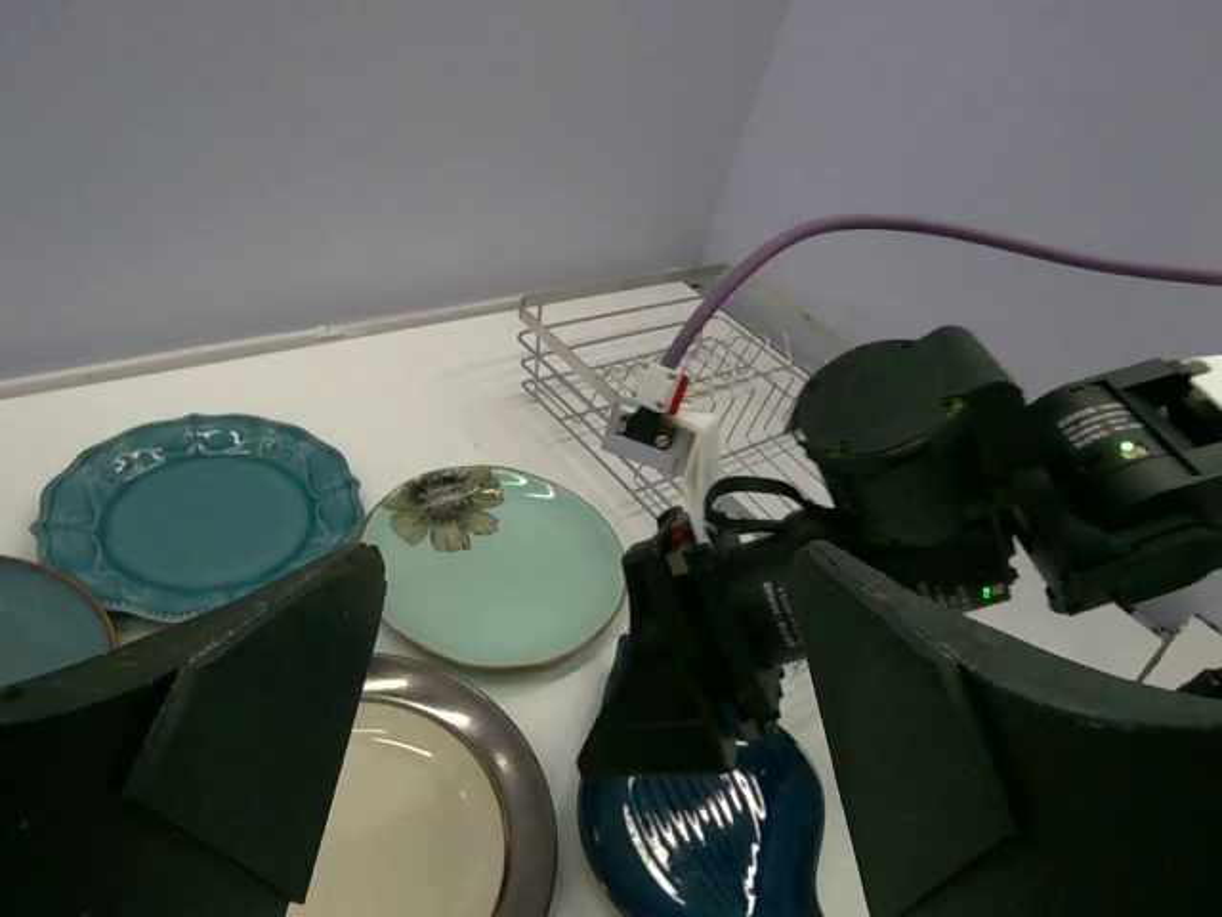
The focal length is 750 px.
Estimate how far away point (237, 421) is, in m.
0.589
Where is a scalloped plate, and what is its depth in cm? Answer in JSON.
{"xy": [176, 516], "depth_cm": 52.3}
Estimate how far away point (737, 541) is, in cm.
32.1
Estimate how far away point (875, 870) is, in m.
0.106
